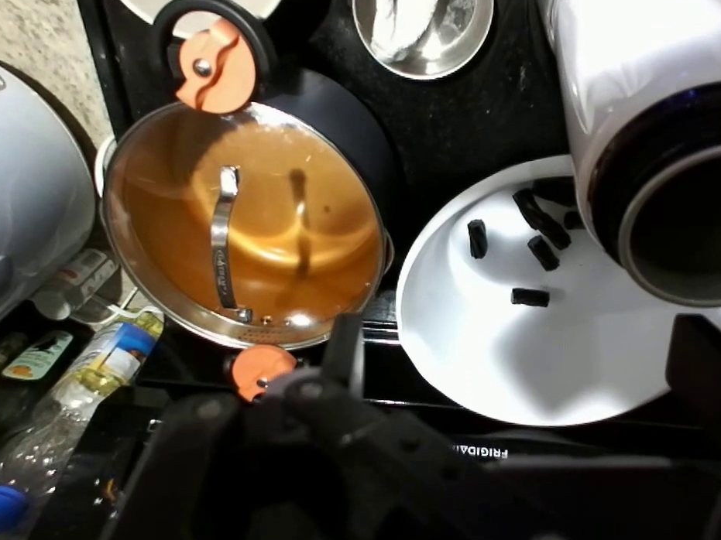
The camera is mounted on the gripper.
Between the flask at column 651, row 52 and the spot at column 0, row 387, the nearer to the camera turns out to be the flask at column 651, row 52.
